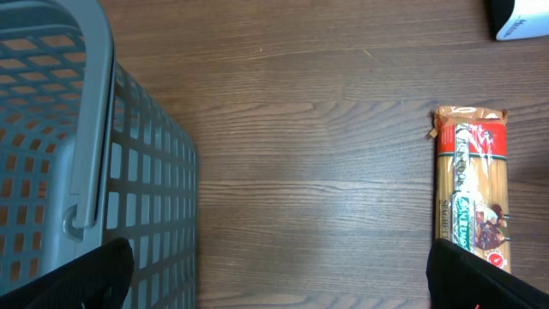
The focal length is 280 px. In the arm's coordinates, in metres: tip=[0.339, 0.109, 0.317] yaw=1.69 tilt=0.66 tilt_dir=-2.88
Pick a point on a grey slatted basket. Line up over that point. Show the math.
Grey slatted basket: at (99, 164)
Where the gripper would land: (298, 222)
Gap right in the image ≈ -0.107 m
Gap up in the image ≈ 0.040 m
Image right, in the arm's axes = (cos(yaw), sin(yaw)) = (cos(1.69), sin(1.69)) = (-0.119, 0.993)
Image up, in the arm's axes = (-sin(yaw), cos(yaw)) = (-0.993, -0.119)
Move = gap right × image right + gap up × image up = -0.107 × (-0.119, 0.993) + 0.040 × (-0.993, -0.119) = (-0.027, -0.111) m
Target = tip + move = (0.339, 0.109) + (-0.027, -0.111) = (0.312, -0.002) m
Length of the move = √((-0.027)² + (-0.111)²) = 0.114 m
Lined up before the move (within 0.02 m)? 0.114 ≥ 0.02, so no
